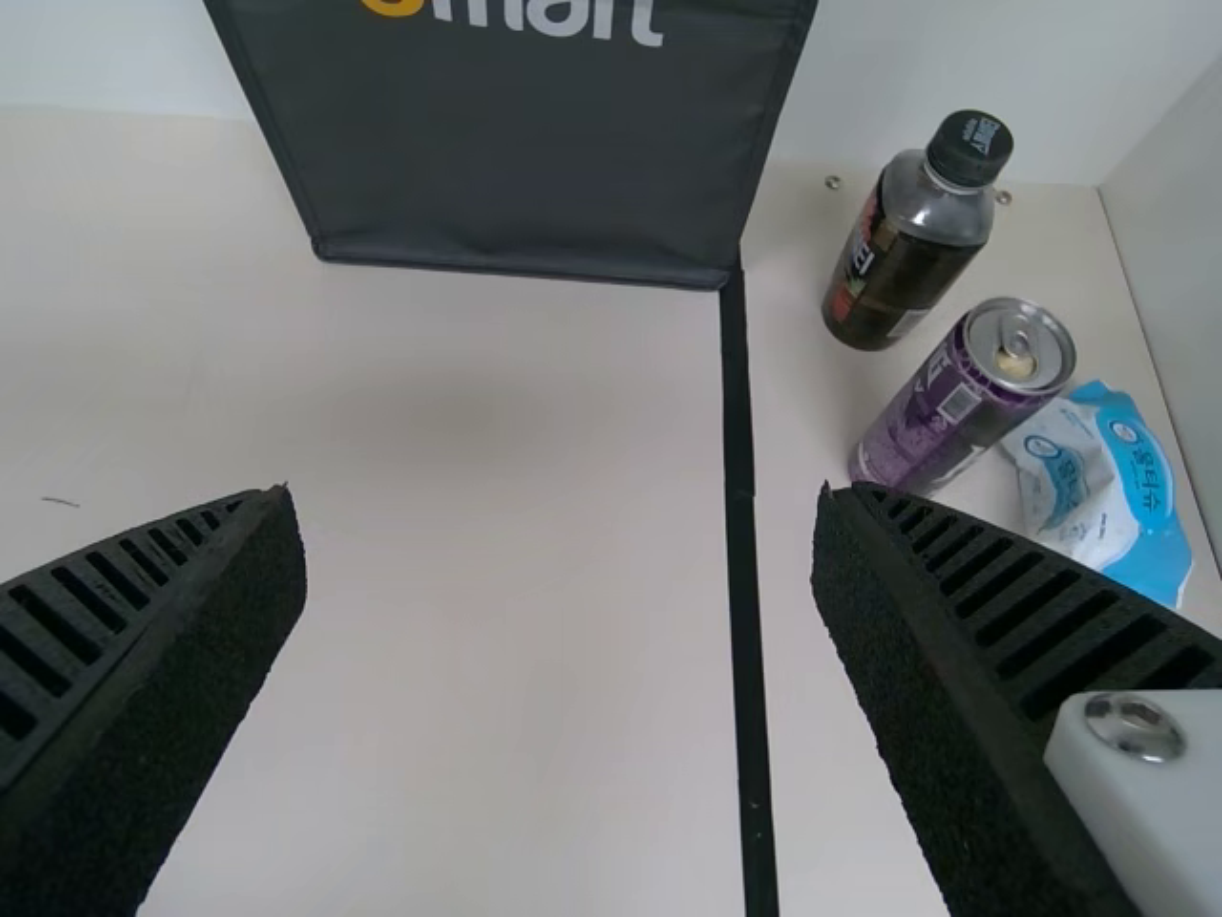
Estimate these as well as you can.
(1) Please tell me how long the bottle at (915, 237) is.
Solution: 167 mm
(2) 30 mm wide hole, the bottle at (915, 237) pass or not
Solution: no
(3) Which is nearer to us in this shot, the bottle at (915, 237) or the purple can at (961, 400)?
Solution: the purple can
